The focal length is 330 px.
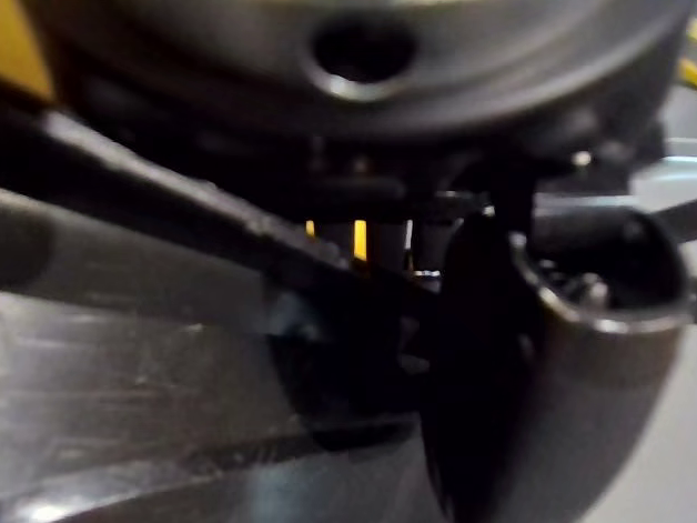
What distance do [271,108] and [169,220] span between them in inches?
1.23

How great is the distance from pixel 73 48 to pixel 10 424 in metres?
0.059

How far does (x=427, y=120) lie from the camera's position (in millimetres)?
47

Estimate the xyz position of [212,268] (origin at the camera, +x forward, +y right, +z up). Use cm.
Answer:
(7.1, -2.8, -0.2)

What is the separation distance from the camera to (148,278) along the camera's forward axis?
6.7 centimetres

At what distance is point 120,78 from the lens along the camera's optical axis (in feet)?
0.152

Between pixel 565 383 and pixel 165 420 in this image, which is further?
pixel 165 420

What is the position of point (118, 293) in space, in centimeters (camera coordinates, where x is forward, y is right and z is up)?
(6.5, -4.4, -0.6)

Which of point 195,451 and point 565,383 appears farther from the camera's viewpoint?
point 195,451

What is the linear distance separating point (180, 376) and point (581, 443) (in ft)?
0.234

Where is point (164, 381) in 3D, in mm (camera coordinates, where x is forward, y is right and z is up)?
(66, -36, -24)

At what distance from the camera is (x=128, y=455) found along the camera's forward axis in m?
0.061

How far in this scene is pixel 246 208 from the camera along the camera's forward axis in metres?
0.066

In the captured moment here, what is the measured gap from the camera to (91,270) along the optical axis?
0.063 metres

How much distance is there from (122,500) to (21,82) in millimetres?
76

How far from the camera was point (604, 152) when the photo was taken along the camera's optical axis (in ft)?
0.166

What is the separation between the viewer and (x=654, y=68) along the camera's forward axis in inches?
1.76

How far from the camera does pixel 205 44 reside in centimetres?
4.3

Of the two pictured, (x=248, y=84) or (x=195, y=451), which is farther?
(x=195, y=451)

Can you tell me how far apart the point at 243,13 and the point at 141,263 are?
48 millimetres
